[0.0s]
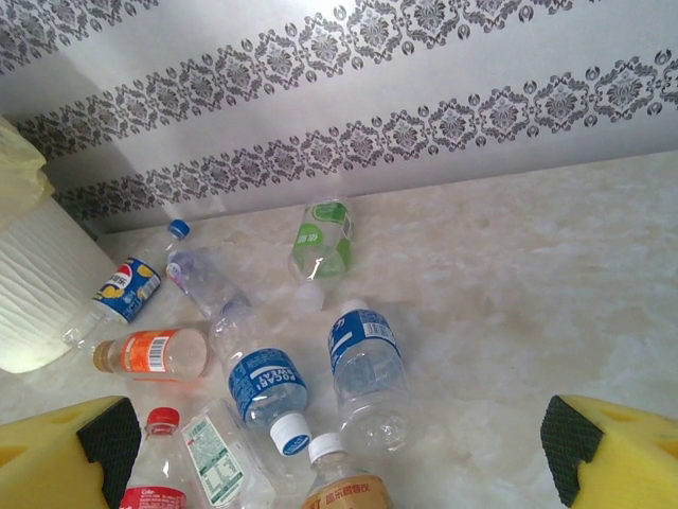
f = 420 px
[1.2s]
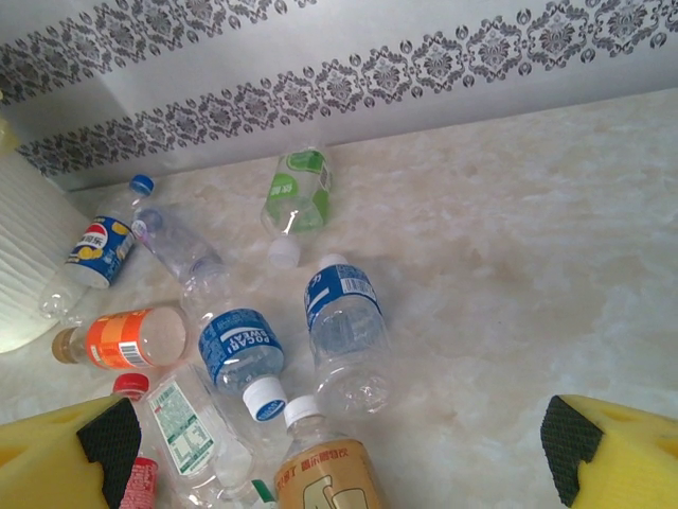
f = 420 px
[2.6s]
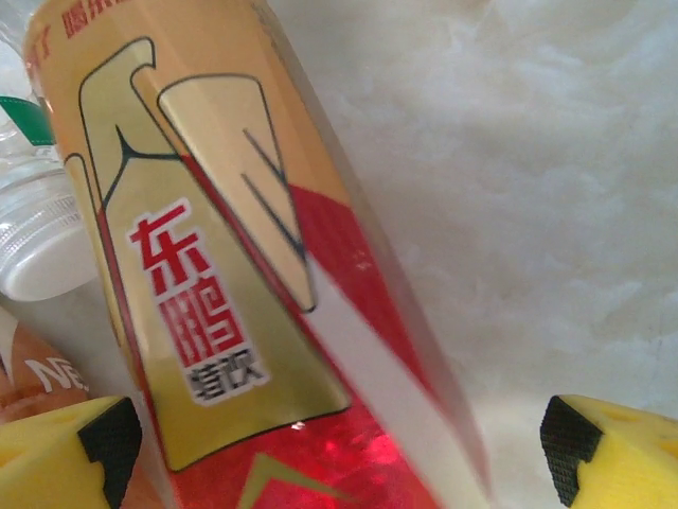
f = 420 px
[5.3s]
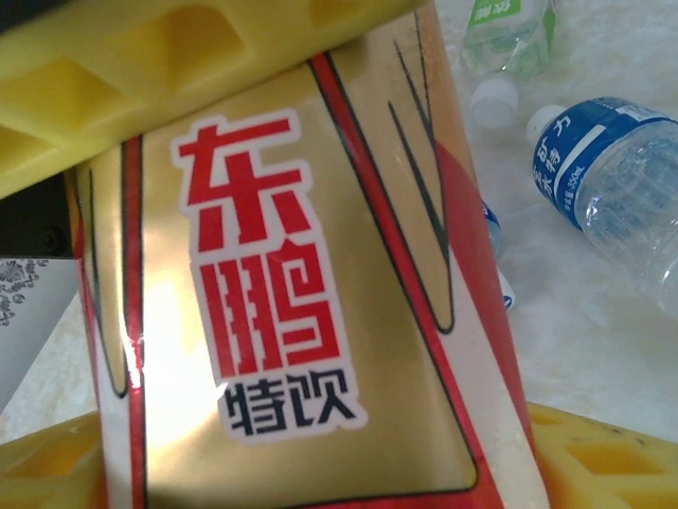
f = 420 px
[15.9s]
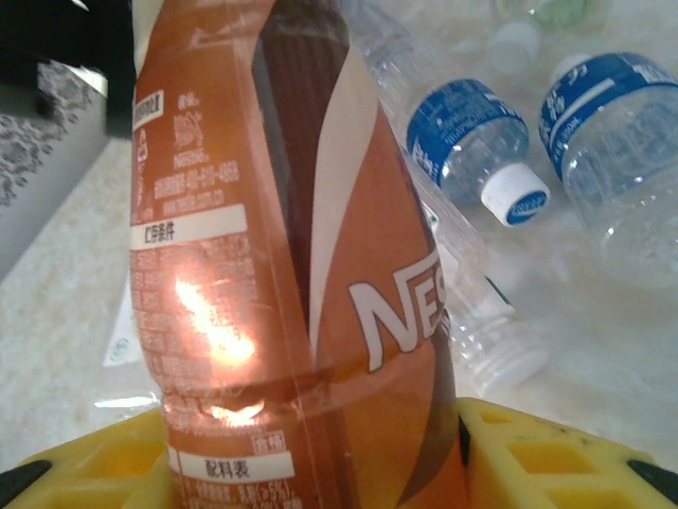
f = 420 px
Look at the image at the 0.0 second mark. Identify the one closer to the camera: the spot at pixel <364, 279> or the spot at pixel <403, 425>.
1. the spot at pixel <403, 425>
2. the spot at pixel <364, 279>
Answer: 1
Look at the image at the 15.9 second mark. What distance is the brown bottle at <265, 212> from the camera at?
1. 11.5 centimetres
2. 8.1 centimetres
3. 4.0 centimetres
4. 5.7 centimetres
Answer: 4
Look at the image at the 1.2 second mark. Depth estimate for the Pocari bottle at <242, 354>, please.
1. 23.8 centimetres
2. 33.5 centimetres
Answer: 2
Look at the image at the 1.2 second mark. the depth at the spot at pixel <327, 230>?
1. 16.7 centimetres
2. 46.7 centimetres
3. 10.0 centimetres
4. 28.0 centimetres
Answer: 2
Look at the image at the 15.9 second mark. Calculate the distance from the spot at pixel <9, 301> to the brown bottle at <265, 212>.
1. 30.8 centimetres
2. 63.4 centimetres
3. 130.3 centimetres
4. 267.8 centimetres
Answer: 2
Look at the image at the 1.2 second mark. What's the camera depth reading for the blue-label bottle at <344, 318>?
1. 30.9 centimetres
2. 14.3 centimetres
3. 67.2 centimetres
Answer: 1
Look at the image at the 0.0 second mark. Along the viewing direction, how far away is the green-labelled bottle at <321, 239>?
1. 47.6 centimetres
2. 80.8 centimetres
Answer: 1
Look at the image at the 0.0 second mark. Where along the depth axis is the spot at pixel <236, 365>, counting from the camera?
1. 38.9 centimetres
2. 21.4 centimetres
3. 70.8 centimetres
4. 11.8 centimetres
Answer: 1
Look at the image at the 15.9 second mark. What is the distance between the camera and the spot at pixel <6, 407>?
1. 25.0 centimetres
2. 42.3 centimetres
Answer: 2
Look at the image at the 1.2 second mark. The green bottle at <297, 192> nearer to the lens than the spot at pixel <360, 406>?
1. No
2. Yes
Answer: 1
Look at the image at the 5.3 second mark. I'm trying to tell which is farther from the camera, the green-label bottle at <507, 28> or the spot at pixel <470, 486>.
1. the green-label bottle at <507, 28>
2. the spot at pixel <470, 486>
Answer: 1
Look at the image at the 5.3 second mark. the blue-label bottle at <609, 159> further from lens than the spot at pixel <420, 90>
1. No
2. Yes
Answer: 2
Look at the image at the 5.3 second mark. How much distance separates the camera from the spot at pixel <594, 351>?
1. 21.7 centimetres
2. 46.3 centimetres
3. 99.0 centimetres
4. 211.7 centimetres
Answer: 1
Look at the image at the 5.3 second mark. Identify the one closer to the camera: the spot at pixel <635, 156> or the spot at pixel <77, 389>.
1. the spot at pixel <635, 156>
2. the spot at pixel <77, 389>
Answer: 1
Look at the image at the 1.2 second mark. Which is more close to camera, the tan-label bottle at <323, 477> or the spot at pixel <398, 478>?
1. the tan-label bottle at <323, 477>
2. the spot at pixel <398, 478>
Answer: 1
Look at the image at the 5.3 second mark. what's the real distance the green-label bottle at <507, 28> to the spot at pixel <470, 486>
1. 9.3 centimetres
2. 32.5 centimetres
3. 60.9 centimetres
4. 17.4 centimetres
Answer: 2
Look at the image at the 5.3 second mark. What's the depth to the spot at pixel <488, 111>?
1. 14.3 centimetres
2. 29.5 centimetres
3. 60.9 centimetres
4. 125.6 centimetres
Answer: 2
